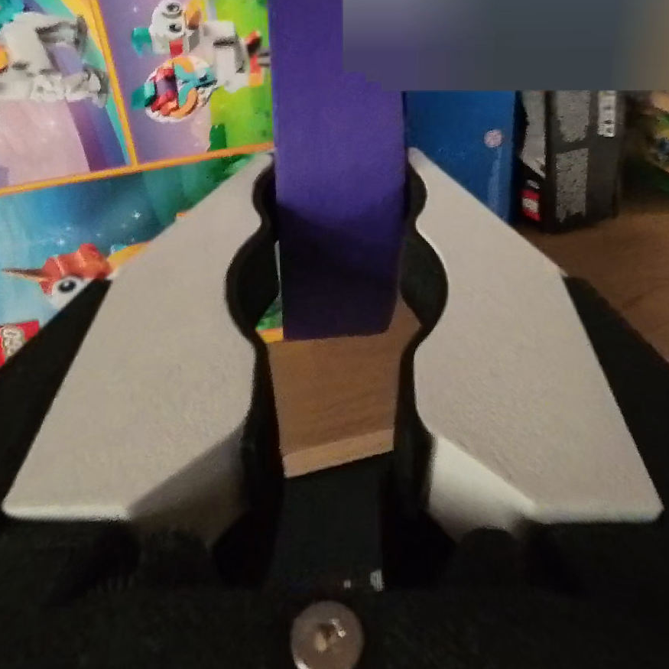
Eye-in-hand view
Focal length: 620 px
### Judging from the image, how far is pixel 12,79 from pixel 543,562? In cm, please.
22.9 cm.

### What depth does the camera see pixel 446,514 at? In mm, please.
77 mm.

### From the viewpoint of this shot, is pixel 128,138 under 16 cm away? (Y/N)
N.

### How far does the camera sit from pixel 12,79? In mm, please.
211 mm.

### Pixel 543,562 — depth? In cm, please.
6.9 cm.

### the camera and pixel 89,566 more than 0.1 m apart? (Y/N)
N.

